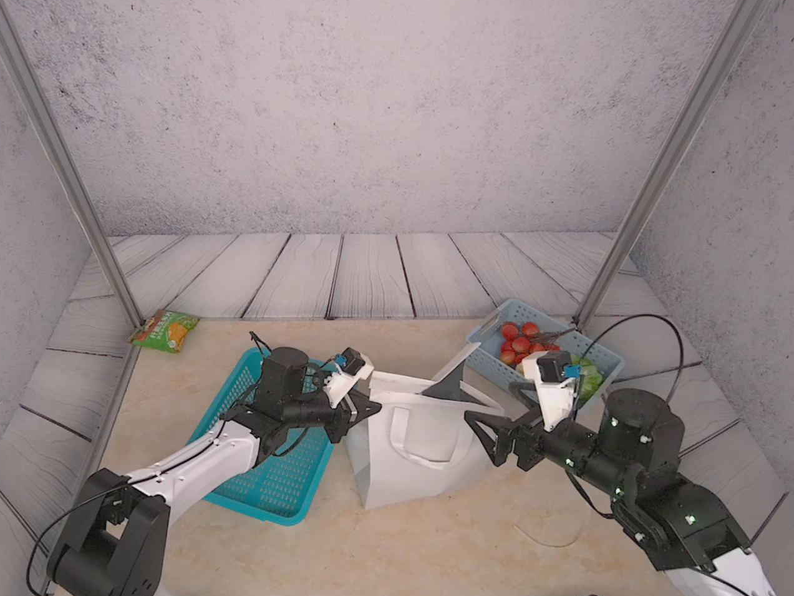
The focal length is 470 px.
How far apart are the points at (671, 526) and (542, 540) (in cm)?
46.6
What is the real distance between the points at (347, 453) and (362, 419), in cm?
20.2
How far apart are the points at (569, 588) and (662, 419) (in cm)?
50.1
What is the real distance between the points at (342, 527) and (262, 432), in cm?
36.0
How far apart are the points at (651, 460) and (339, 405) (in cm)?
40.3
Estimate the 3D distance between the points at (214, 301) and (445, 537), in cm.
79.7
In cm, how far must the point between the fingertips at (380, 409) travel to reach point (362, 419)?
3.8
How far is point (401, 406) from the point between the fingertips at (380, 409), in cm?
3.9
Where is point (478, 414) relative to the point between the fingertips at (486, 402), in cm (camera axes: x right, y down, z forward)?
-2.7, 1.0, -4.9
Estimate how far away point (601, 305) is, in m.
1.201
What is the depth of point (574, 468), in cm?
55.1
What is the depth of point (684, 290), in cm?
92.0
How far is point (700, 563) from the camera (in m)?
0.430
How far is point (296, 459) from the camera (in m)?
0.983
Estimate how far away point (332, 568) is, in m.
0.840
